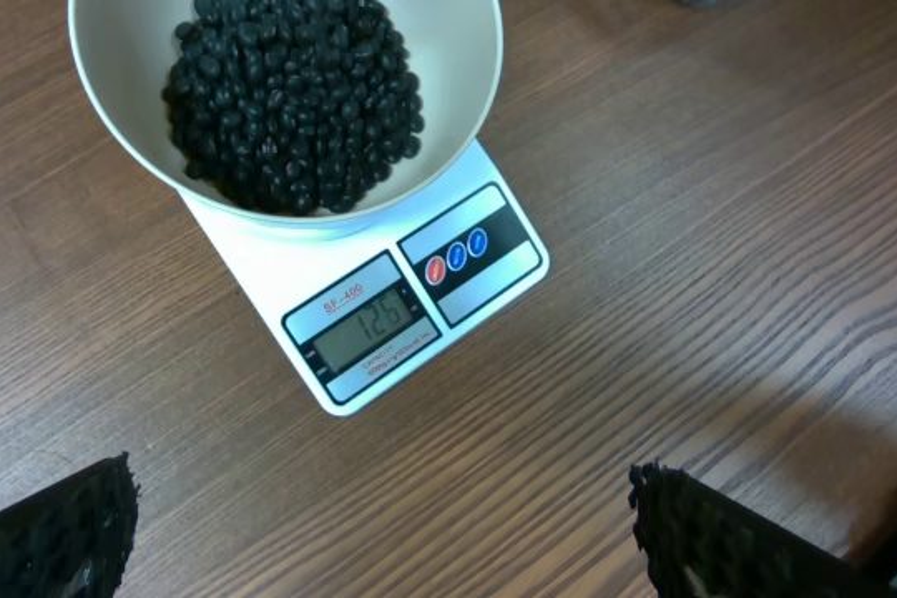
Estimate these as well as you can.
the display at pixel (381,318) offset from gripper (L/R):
0.9 centimetres left
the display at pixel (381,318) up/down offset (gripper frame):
6.3 centimetres down
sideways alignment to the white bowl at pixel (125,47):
11.6 centimetres left
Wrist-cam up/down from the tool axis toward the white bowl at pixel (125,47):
up
